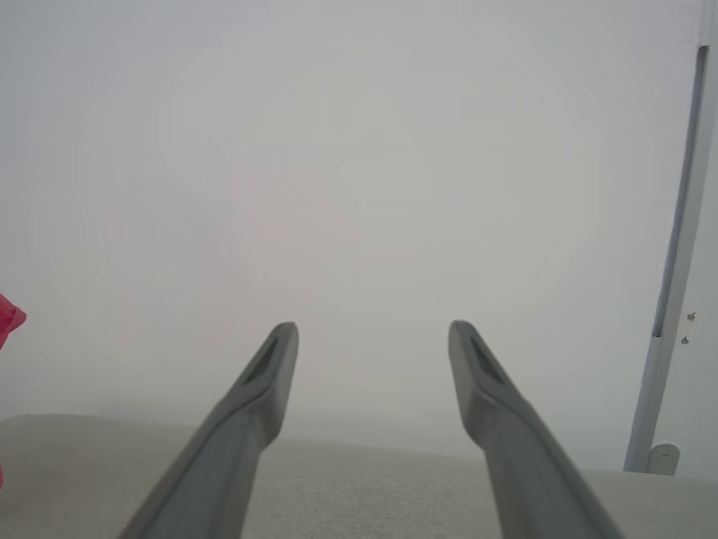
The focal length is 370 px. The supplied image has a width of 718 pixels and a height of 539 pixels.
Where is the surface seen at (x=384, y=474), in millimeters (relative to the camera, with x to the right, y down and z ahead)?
(29, 229, 411)

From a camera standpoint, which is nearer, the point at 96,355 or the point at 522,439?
the point at 522,439

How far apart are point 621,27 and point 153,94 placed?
620 millimetres

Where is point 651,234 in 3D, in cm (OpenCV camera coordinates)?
(37.2, -4.4, 45.8)

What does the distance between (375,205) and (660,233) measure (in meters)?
0.368

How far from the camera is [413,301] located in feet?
1.762

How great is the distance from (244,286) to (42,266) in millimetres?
387

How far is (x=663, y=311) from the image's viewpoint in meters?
0.539

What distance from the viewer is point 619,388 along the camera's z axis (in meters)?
0.511

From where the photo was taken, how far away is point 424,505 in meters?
0.365

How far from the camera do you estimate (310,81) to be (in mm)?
494

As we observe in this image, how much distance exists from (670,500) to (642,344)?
0.195m

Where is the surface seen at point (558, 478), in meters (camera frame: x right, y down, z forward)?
(0.034, 0.036, 0.062)

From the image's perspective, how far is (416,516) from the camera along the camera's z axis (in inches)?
13.90

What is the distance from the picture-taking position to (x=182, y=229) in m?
0.575

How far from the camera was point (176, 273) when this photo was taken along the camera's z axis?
596 mm

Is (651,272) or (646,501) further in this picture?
(651,272)

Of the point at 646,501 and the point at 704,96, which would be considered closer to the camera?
the point at 646,501

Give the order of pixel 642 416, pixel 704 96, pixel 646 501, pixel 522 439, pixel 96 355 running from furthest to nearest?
pixel 96 355 → pixel 642 416 → pixel 704 96 → pixel 646 501 → pixel 522 439

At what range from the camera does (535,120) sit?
17.93 inches

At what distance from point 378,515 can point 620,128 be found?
0.515 metres

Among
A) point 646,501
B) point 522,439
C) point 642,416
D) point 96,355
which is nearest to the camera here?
point 522,439

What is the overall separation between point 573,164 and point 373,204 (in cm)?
26.0
